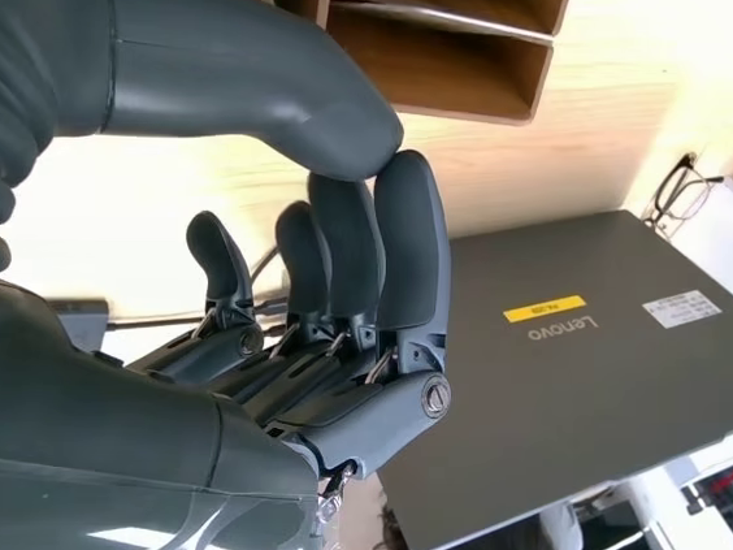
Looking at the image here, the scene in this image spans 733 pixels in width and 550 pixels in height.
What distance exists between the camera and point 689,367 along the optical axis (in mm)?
410

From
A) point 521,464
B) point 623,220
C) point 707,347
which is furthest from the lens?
point 623,220

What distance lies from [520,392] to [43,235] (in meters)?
0.335

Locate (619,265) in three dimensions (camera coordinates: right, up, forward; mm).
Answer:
(235, 8, 506)

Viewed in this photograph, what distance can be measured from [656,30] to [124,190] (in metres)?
0.398

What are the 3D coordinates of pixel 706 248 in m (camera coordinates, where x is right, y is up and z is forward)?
(0.392, 0.030, 0.621)

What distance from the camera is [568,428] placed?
0.361 meters

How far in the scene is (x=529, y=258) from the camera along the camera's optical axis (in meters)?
0.509

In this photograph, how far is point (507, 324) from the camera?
17.25 inches

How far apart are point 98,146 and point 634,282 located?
1.424 feet

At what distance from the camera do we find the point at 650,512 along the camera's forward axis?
3.219 metres

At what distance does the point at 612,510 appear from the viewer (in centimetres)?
350.7

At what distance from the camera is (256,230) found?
1.430 feet

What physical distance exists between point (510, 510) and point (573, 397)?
0.105 m

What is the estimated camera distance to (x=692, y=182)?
582 millimetres

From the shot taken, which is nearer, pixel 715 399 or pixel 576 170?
pixel 715 399

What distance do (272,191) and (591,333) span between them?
10.63 inches

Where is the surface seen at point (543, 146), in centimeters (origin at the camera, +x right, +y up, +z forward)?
(15.2, 11.0, 47.2)

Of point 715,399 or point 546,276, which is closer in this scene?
point 715,399

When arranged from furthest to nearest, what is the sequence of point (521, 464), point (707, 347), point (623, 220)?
point (623, 220), point (707, 347), point (521, 464)

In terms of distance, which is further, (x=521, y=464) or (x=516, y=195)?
(x=516, y=195)

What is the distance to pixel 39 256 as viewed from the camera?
1.257 ft
